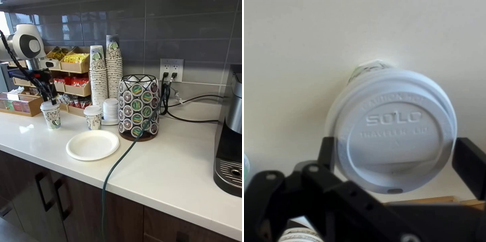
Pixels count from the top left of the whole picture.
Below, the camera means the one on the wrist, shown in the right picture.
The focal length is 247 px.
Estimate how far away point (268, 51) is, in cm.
27.4
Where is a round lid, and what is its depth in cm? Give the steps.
Location: (395, 134)
Endpoints: (337, 96), (445, 165)
Size in pixels = √((445 - 337)² + (165 - 96)²) = 128 px
Real size ≈ 8.7 cm
Distance from the camera = focal length × real size / size in pixels = 247 × 8.7 / 128 = 16.8 cm
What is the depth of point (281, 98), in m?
0.297
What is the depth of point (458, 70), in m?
0.281
